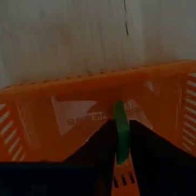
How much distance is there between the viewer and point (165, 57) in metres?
0.131

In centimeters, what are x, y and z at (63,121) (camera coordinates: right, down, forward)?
(-2.6, 1.8, 13.5)

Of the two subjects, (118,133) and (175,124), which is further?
(175,124)

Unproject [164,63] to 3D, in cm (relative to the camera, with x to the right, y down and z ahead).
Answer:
(5.1, -2.6, 13.2)

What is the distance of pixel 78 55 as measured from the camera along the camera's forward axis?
0.122 m

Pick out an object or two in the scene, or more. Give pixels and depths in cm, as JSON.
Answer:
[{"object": "orange bin", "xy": [195, 93], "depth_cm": 12.2}, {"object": "green eraser", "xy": [121, 130], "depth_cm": 9.4}]

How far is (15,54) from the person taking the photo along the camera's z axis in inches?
4.58

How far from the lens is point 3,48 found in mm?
114

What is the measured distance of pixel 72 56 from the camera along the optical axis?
0.398 ft

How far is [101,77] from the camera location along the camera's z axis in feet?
0.217

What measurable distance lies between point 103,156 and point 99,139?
0.015m

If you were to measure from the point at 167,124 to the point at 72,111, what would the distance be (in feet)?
0.261

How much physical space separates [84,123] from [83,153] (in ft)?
0.235

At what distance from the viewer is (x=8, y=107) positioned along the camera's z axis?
0.116 m

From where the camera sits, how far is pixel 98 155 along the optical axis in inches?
2.54

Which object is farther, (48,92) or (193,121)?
(193,121)

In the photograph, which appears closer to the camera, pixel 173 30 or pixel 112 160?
pixel 112 160

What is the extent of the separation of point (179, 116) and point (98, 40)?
0.290 feet
